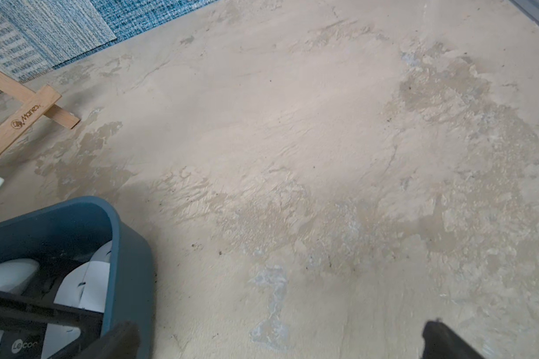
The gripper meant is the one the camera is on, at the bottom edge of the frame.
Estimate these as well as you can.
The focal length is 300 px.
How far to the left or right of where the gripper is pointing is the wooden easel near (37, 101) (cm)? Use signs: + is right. -29.9
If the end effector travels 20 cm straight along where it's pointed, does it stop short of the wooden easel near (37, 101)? yes
